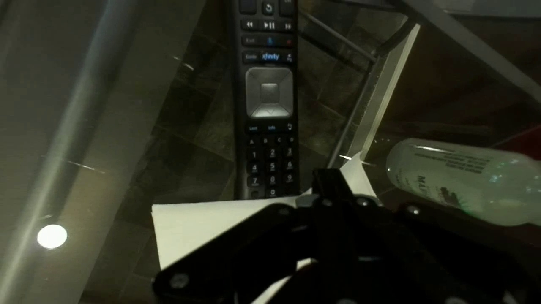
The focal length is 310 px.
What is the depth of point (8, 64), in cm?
18.7
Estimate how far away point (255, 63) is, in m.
0.209
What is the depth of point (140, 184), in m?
0.223
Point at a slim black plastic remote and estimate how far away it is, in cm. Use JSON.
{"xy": [262, 18], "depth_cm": 20.4}
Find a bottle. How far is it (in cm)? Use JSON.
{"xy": [482, 180], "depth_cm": 19.9}
